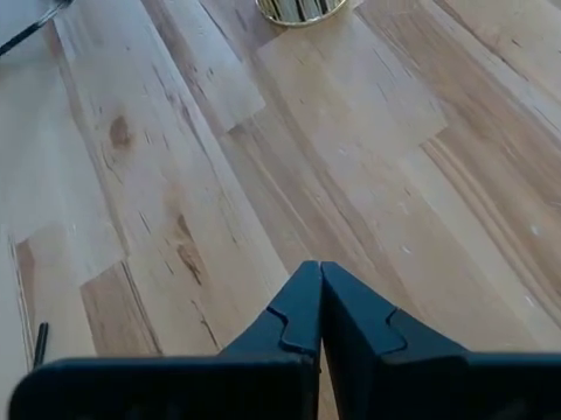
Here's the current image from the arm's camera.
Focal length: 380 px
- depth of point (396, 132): 23.2 centimeters
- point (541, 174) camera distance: 19.8 centimeters
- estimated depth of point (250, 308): 22.3 centimeters
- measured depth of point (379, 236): 21.4 centimeters
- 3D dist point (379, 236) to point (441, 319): 5.3 centimeters
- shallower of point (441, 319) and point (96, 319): Point (441, 319)
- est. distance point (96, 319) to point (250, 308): 10.9 centimeters
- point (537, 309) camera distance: 17.9 centimeters
